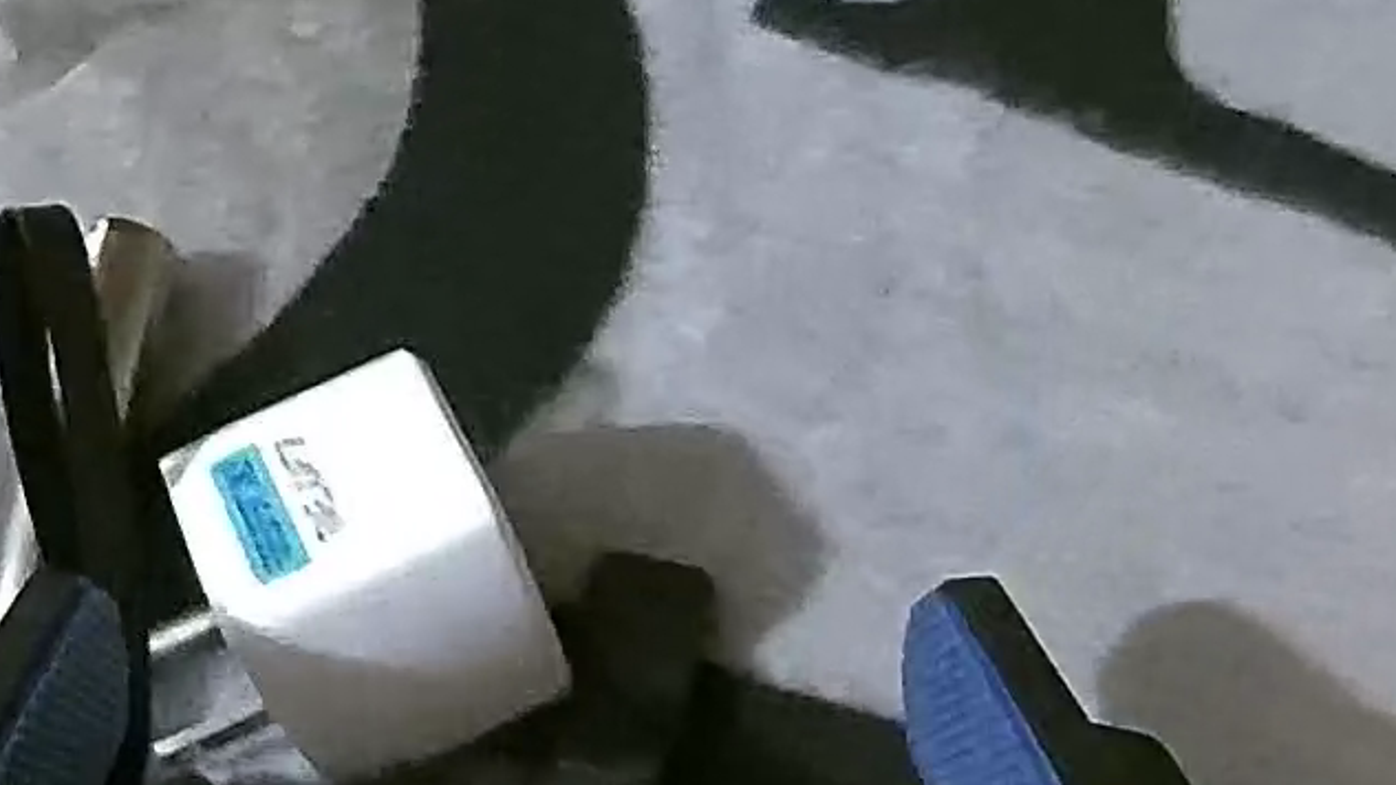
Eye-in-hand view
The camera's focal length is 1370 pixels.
Give your best guess for how wide the white travel adaptor is. A rough figure will do. Tell me briefly. -> Something like 3 centimeters.
How far is the white travel adaptor from where the picture was taken? A rough figure will do. Tell me briefly. -> That's 12 centimeters.
